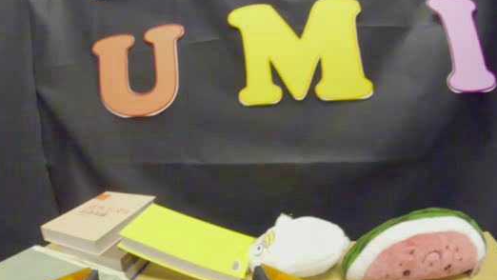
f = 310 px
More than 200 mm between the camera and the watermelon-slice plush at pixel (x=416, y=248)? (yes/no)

yes

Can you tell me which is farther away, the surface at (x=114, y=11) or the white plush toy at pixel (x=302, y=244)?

Between the surface at (x=114, y=11) and the white plush toy at pixel (x=302, y=244), the greater distance from the camera belongs to the surface at (x=114, y=11).

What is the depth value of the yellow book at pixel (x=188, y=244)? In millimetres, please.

From the lens, the yellow book at pixel (x=188, y=244) is about 565 mm away.

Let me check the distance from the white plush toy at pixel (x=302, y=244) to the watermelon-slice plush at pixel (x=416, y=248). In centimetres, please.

The distance separating the white plush toy at pixel (x=302, y=244) and the watermelon-slice plush at pixel (x=416, y=248) is roughly 21.9 cm.

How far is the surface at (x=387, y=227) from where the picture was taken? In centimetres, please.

From where the picture was taken, the surface at (x=387, y=227) is about 49.8 cm away.

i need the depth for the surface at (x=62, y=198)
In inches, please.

The camera sees the surface at (x=62, y=198) at a depth of 40.5 in.

